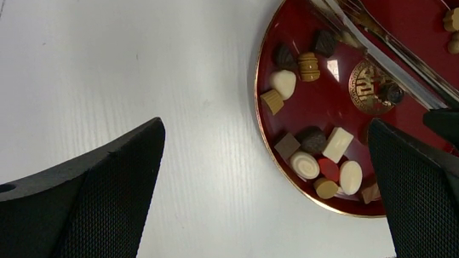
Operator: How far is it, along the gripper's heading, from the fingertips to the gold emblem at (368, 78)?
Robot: 0.177 m.
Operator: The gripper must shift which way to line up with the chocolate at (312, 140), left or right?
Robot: Right.
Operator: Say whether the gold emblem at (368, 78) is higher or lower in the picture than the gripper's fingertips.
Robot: Higher.
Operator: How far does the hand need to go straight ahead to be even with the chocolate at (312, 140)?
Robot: 0.107 m.
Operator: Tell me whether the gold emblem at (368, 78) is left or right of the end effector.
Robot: Right.
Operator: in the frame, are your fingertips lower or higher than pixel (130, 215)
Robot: Higher.
